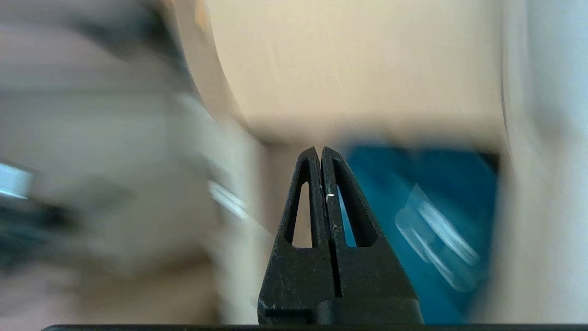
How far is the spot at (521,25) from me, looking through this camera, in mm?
226 millimeters
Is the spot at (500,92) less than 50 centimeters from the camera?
yes
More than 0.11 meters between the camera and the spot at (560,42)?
yes
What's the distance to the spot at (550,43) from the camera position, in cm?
21.5 centimeters
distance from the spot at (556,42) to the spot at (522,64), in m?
0.024 meters
